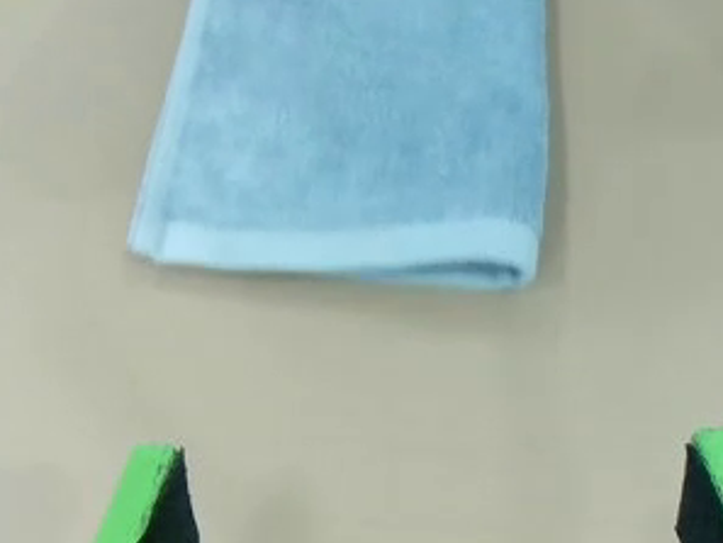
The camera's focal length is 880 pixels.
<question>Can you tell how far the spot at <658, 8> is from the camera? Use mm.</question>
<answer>395 mm</answer>
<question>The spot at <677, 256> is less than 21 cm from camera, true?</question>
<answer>Nope</answer>
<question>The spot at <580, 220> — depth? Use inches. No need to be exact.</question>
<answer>14 in</answer>
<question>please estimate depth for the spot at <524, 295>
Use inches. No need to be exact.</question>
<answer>14 in</answer>
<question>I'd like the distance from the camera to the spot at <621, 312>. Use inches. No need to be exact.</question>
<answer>14 in</answer>
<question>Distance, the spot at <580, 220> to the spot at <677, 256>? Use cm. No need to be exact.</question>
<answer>4 cm</answer>
